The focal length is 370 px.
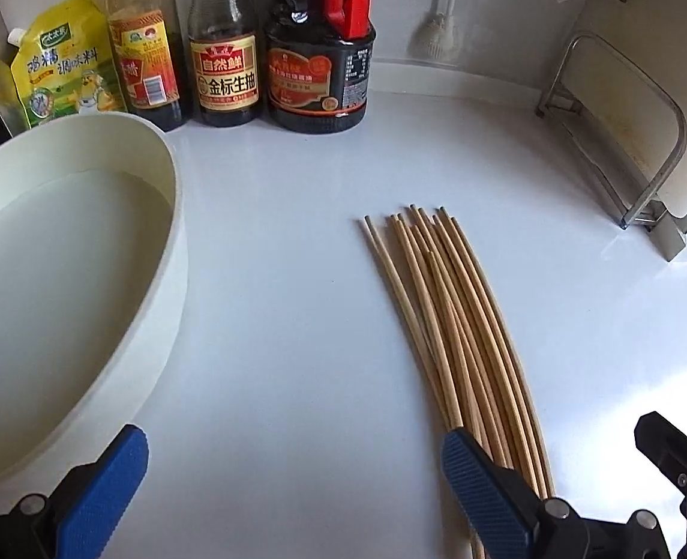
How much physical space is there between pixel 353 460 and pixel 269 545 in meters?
0.067

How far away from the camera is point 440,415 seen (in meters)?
0.207

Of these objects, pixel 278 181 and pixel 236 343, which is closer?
pixel 236 343

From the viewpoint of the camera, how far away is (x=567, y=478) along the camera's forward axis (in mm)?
191

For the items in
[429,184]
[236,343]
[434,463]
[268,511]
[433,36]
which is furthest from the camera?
[433,36]

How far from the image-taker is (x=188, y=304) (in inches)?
8.97

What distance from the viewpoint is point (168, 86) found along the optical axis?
288 millimetres

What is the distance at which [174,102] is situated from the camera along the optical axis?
309mm

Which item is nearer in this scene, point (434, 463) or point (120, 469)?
point (120, 469)

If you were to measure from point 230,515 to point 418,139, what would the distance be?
36.3cm

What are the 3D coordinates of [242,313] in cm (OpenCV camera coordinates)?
(-6.4, 2.1, 22.8)

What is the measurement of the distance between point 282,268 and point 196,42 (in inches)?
8.75

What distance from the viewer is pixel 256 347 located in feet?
0.713

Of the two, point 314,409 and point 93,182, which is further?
point 93,182

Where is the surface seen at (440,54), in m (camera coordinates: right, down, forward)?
(0.122, -0.267, 0.368)

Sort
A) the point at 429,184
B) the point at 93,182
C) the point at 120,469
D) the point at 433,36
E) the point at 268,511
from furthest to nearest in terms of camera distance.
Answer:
the point at 433,36, the point at 429,184, the point at 93,182, the point at 268,511, the point at 120,469

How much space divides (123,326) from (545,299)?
305mm

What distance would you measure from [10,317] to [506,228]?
0.401 m

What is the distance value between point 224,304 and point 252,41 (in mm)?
237

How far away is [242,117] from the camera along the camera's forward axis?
33.5cm

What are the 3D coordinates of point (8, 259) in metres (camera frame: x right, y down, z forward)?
(-0.261, -0.027, 0.202)

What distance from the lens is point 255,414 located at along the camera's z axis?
0.194m

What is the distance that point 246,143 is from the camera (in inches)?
12.82
